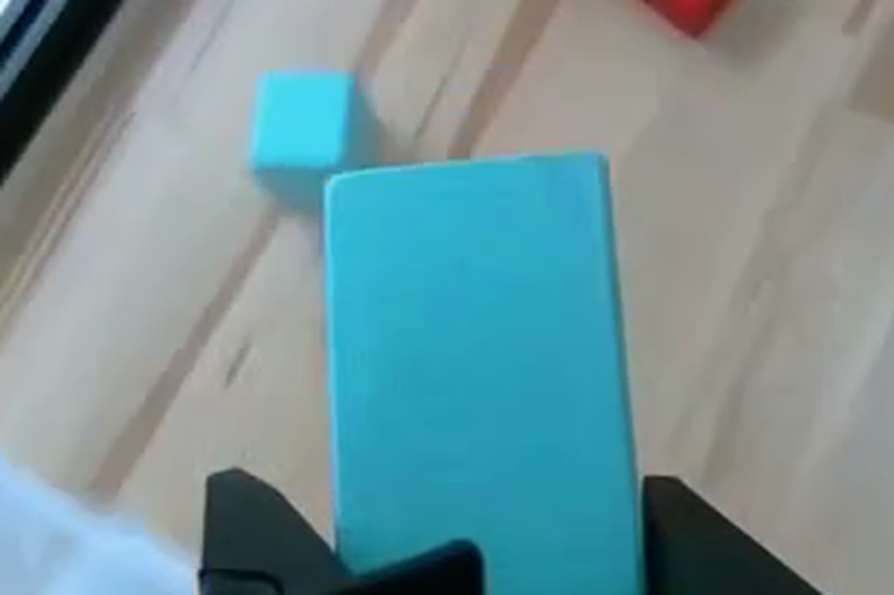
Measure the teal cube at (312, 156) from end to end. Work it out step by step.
Real span ≈ 3.8 cm
Edges: (312, 74), (312, 207)
Apparent span = 207 - 74 = 133 px
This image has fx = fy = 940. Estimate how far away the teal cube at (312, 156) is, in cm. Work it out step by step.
Depth = focal length × real span / apparent span = 940 × 3.8 / 133 = 26.9 cm
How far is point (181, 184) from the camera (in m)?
0.299
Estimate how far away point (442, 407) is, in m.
0.096
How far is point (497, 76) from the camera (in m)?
0.295
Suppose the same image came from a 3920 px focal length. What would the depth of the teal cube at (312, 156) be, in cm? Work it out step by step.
Depth = focal length × real span / apparent span = 3920 × 3.8 / 133 = 112.0 cm
